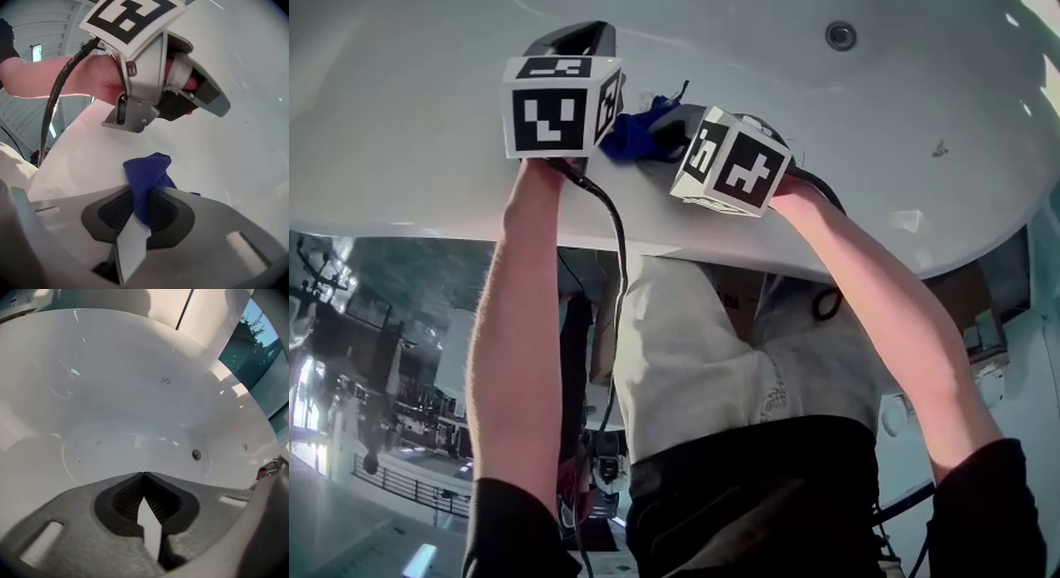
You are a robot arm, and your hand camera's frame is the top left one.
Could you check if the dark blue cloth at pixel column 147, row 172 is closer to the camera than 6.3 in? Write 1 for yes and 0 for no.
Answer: 1
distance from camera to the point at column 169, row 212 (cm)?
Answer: The point at column 169, row 212 sits about 5.0 cm away.
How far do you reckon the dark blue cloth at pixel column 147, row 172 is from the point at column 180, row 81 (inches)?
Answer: I'd say 4.4 in.
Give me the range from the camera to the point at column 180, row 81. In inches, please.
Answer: It's about 3.3 in away.
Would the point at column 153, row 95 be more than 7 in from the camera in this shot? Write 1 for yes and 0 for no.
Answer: 0
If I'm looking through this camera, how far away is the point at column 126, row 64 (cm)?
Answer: 6.5 cm.
